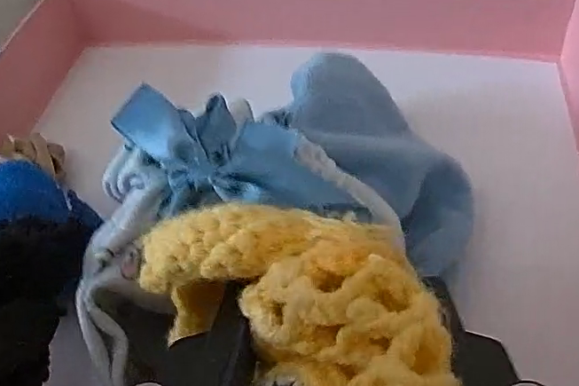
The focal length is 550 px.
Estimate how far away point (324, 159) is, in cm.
13.9
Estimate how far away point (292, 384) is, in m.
0.086
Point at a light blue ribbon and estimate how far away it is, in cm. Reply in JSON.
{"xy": [212, 158], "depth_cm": 13.2}
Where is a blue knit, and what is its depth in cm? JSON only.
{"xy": [345, 110], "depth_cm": 18.3}
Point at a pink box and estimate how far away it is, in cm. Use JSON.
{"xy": [503, 70], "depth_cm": 26.4}
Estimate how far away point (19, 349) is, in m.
0.131
